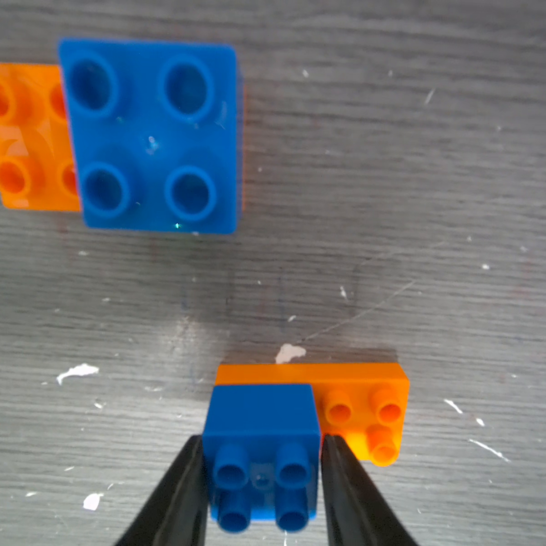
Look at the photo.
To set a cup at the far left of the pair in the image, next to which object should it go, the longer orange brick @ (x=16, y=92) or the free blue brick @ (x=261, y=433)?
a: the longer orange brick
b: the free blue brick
a
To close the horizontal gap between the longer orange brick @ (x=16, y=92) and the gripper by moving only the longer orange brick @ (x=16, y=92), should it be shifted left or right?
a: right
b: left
a
